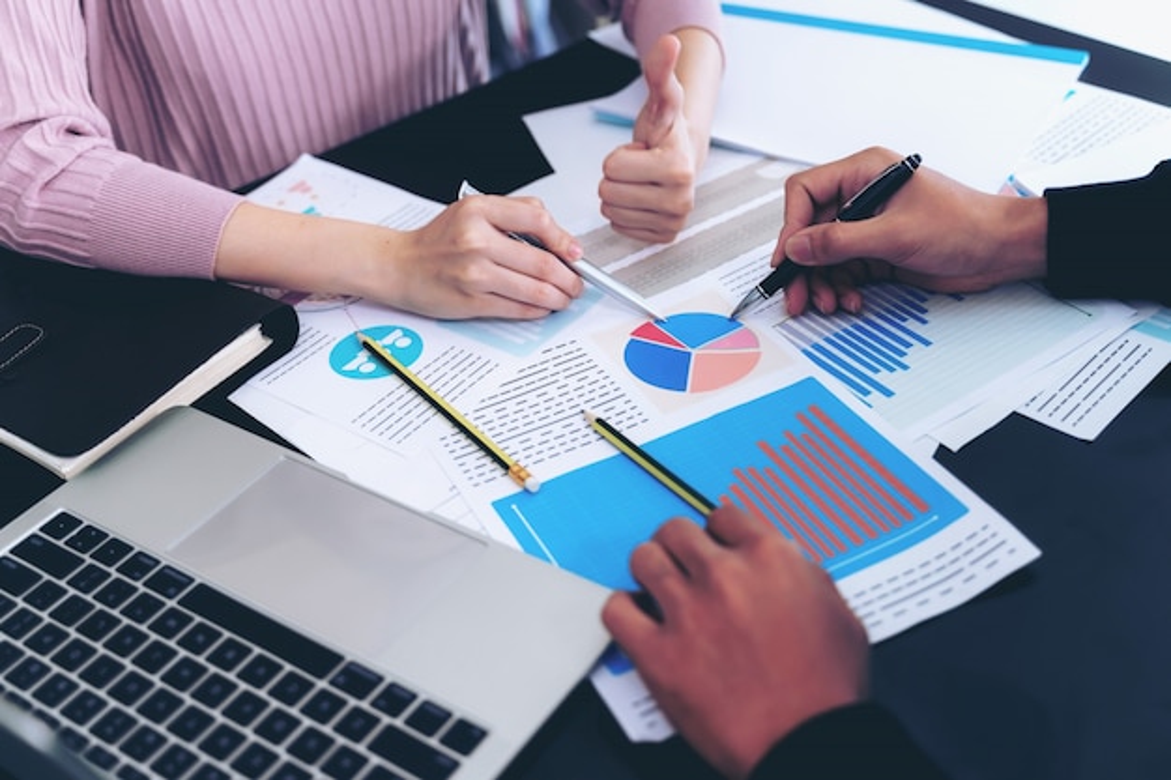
I want the one farther from the camera, the laptop touchpad at pixel (328,554) or the black pen at pixel (844,216).
Answer: Measured from the camera, the farther of the laptop touchpad at pixel (328,554) and the black pen at pixel (844,216) is the black pen.
The yellow pencil at pixel (449,412) is how far from the camera? Roughly is fine.
Answer: The z-distance from the camera to the yellow pencil at pixel (449,412) is 0.60 m.
How far from the camera would you say the surface at (86,524) is? Roughly is fine.
Answer: The distance from the camera to the surface at (86,524) is 0.55 m.
Give the depth of the surface at (187,247) relative to the camera. Roughly is fine.
Answer: The distance between the lens and the surface at (187,247) is 0.66 m.
From this vantage point, how far off is the surface at (556,550)? Roughly is fine.
Answer: The surface at (556,550) lies at roughly 0.54 m from the camera.
Estimate depth: the surface at (549,477). Roughly is fine.
Answer: From where the picture was taken, the surface at (549,477) is about 0.57 m away.
How far are the yellow pencil at pixel (449,412) and the laptop touchpad at pixel (328,554) from each other? Roughly is fine.
Answer: Straight-line distance, the yellow pencil at pixel (449,412) to the laptop touchpad at pixel (328,554): 0.10 m.
